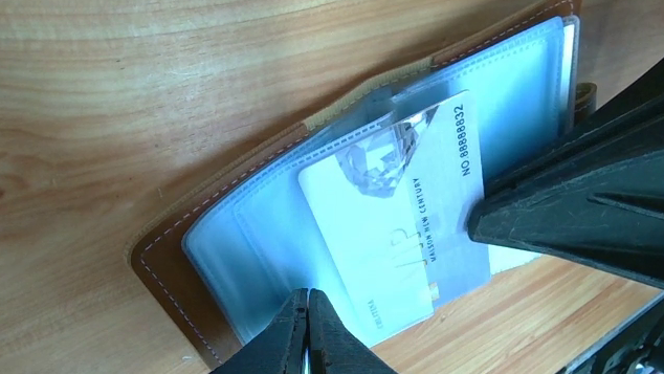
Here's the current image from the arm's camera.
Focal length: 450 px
Is it a move to the right to line the TCP up with the card holder located at (162, 266)? Return a boolean.
Answer:
False
